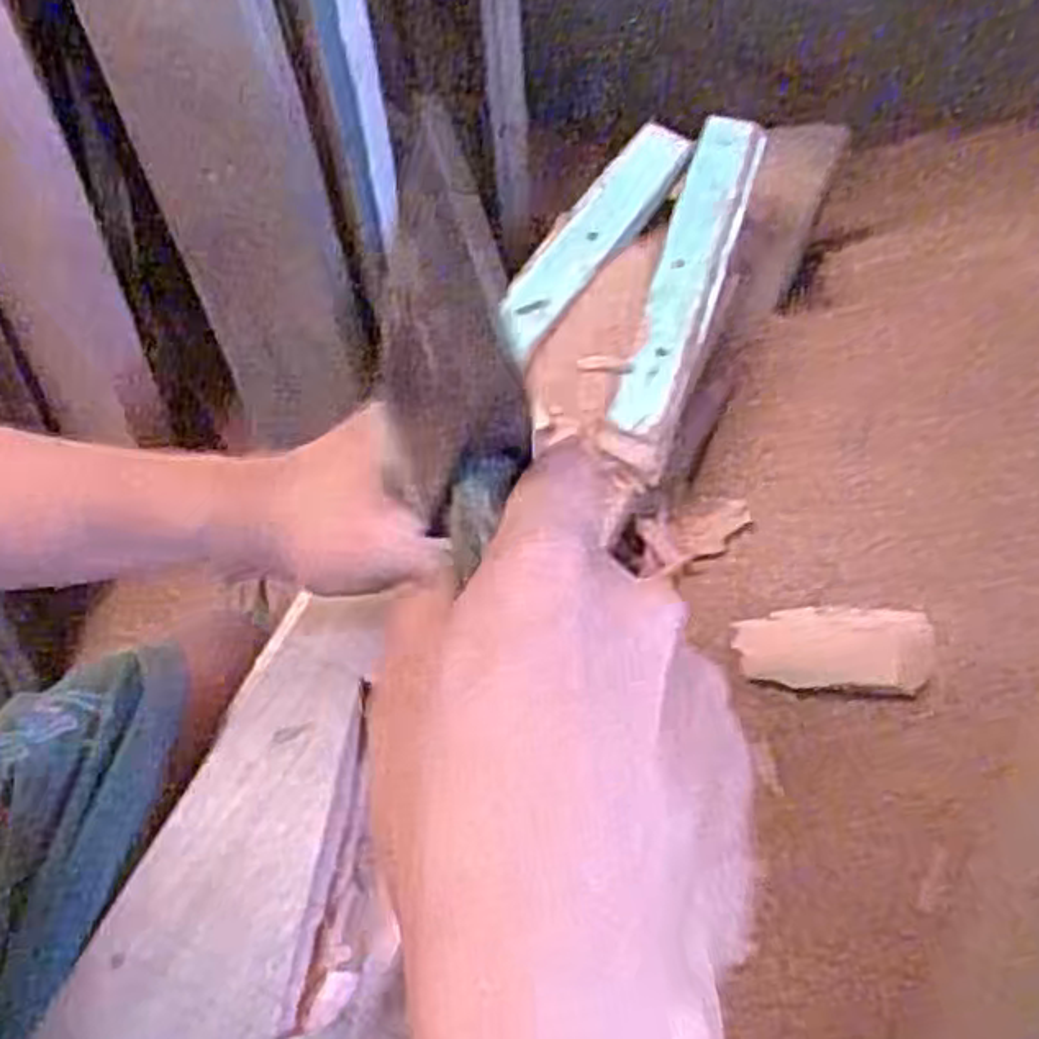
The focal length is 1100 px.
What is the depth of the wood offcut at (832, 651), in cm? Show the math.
Edge pixels: (730, 643), (935, 654)
Physical size ≈ 11.0 cm
Size in the image = sqrt((935 - 730)^2 + (654 - 643)^2) = 205 px
Depth = focal length * physical size / size in the image = 1100 * 11.0 / 205 = 59.0 cm
